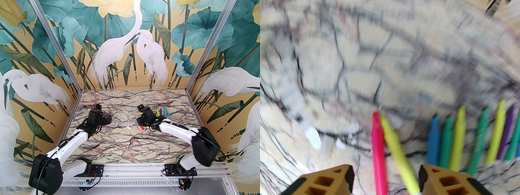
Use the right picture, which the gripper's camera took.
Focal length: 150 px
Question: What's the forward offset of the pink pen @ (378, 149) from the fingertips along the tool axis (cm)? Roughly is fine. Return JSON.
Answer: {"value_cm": 6}

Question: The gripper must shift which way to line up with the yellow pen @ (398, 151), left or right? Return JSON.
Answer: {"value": "right"}

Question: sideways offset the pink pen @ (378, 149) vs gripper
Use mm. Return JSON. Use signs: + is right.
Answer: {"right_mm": -13}

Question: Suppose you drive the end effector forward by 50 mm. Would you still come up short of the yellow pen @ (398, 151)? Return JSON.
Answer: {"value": true}

